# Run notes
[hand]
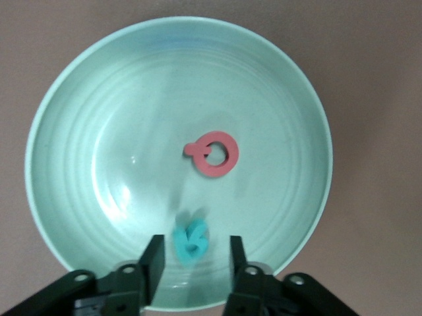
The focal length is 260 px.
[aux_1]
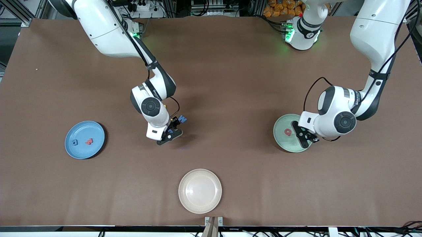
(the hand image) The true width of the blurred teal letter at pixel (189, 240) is 2.5 centimetres.
